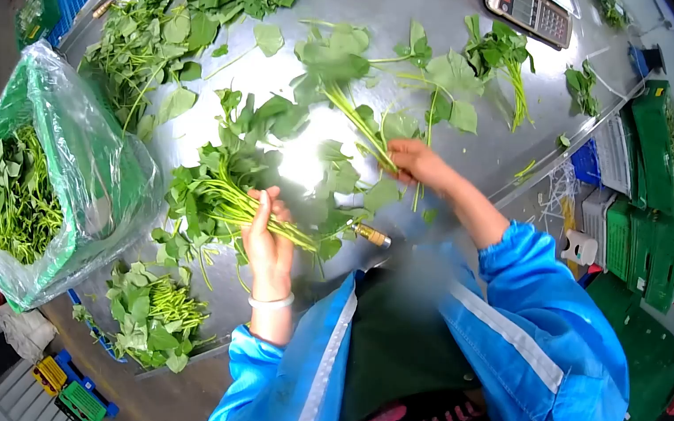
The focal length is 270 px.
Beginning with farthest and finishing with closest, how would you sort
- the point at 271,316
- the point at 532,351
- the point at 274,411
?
the point at 271,316, the point at 274,411, the point at 532,351

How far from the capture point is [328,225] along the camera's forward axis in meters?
0.577

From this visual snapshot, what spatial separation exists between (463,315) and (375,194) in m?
0.373

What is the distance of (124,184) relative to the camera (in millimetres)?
410

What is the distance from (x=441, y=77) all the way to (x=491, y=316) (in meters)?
0.516

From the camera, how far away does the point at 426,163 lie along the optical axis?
37.5 cm

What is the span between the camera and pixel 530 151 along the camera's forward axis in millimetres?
570

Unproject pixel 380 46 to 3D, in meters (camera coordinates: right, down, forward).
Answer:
(0.104, -0.358, 0.514)

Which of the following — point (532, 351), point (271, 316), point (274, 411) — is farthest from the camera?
point (271, 316)

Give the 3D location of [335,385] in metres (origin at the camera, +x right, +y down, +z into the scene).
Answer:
(0.003, 0.168, 0.224)

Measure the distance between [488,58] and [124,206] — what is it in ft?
2.534

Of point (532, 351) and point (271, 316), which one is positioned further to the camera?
point (271, 316)

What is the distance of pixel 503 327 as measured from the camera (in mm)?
188

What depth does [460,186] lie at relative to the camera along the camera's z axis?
0.365 metres

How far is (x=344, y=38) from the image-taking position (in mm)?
504

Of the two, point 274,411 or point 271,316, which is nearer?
point 274,411

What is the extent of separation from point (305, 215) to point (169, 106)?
0.407 meters

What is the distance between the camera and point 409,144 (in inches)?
15.55

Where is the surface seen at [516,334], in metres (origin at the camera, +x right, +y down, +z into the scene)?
(0.154, 0.099, 0.173)

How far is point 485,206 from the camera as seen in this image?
358mm

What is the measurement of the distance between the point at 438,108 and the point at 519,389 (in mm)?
546

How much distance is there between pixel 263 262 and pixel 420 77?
49.9 cm
